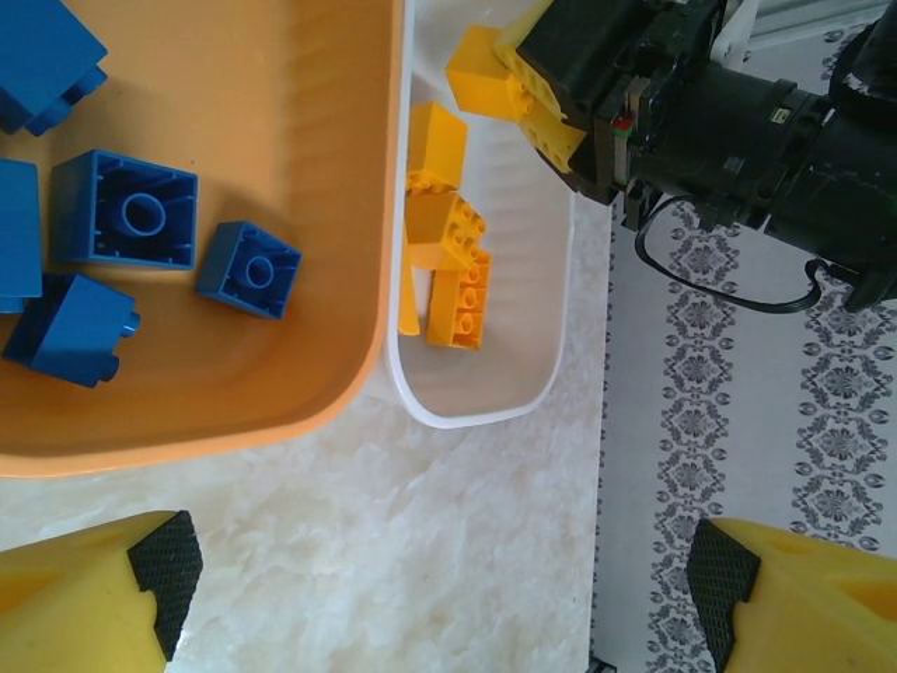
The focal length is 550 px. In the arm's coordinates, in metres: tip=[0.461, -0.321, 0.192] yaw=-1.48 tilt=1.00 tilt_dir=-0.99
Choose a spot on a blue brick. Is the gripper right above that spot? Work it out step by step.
Blue brick: at (250, 269)
Going straight down, the gripper lands at: (147, 449)
Gap right in the picture ~ 0.064 m
Gap up in the picture ~ 0.057 m
Picture right, in the arm's axes = (cos(yaw), sin(yaw)) = (cos(-1.48), sin(-1.48)) = (0.091, -0.996)
Picture up, in the arm's axes = (-sin(yaw), cos(yaw)) = (0.996, 0.091)
Move = gap right * picture right + gap up * picture up = 0.064 * (0.091, -0.996) + 0.057 * (0.996, 0.091) = (0.063, -0.059) m
New position = tip + move = (0.461, -0.321) + (0.063, -0.059) = (0.524, -0.380) m
Distance to move = sqrt(0.063**2 + (-0.059)**2) = 0.086 m
Lined up (within 0.02 m)? 0.086 >= 0.02, so no
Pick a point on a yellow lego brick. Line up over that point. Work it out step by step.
Yellow lego brick: at (487, 90)
Going straight down, the gripper lands at: (147, 449)
Gap right in the picture ~ 0.175 m
Gap up in the picture ~ 0.157 m
Picture right, in the arm's axes = (cos(yaw), sin(yaw)) = (cos(-1.48), sin(-1.48)) = (0.091, -0.996)
Picture up, in the arm's axes = (-sin(yaw), cos(yaw)) = (0.996, 0.091)
Move = gap right * picture right + gap up * picture up = 0.175 * (0.091, -0.996) + 0.157 * (0.996, 0.091) = (0.172, -0.160) m
New position = tip + move = (0.461, -0.321) + (0.172, -0.160) = (0.633, -0.481) m
Distance to move = sqrt(0.172**2 + (-0.160)**2) = 0.235 m
Already lined up (within 0.02 m)? 0.235 >= 0.02, so no
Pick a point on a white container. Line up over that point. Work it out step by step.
White container: at (446, 386)
Going straight down, the gripper lands at: (147, 449)
Gap right in the picture ~ 0.194 m
Gap up in the picture ~ -0.004 m
Picture right, in the arm's axes = (cos(yaw), sin(yaw)) = (cos(-1.48), sin(-1.48)) = (0.091, -0.996)
Picture up, in the arm's axes = (-sin(yaw), cos(yaw)) = (0.996, 0.091)
Move = gap right * picture right + gap up * picture up = 0.194 * (0.091, -0.996) + (-0.004) * (0.996, 0.091) = (0.014, -0.194) m
New position = tip + move = (0.461, -0.321) + (0.014, -0.194) = (0.475, -0.515) m
Distance to move = sqrt(0.014**2 + (-0.194)**2) = 0.195 m
Already lined up (within 0.02 m)? 0.195 >= 0.02, so no
